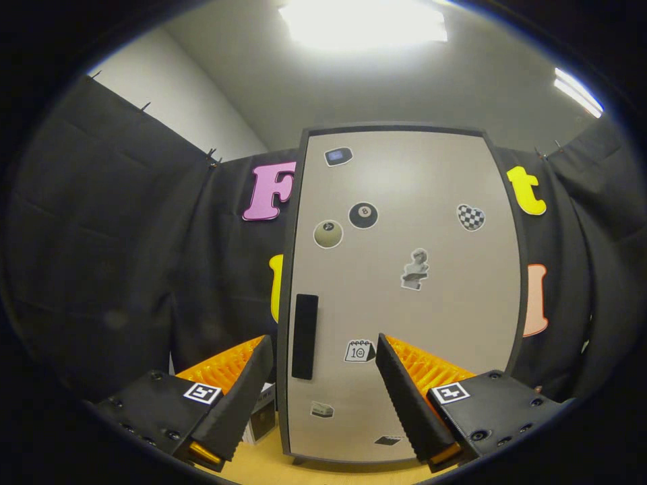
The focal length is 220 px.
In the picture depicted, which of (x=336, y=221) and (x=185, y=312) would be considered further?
(x=185, y=312)

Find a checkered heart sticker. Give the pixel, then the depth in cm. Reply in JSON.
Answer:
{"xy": [470, 217], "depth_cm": 27.3}

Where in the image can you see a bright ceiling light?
(362, 23)

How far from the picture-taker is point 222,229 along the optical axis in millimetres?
940

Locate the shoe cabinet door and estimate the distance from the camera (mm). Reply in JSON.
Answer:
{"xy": [432, 316], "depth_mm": 251}

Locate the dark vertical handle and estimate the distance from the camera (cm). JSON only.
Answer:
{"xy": [304, 336], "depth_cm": 27.2}

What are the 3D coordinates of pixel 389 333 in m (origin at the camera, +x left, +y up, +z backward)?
(-0.087, -0.137, -0.260)

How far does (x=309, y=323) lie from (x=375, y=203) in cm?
21.7

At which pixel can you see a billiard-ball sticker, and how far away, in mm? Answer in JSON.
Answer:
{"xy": [362, 215], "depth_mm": 317}

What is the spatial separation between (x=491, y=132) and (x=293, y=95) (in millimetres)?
2186

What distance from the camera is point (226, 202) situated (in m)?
0.984

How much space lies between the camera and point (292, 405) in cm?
25.0

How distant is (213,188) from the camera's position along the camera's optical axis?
1048mm

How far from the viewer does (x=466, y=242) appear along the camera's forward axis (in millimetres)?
266

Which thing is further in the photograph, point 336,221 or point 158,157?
point 158,157

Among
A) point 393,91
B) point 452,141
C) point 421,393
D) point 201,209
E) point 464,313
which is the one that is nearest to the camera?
point 421,393

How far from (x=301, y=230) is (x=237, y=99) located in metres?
2.406

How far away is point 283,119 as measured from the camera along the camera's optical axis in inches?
84.37

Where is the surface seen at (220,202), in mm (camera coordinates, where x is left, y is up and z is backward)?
(507, 231, -995)

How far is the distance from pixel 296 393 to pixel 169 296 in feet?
2.772

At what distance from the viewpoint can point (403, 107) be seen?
173.6cm

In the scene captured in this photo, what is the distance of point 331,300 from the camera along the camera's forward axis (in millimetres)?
292
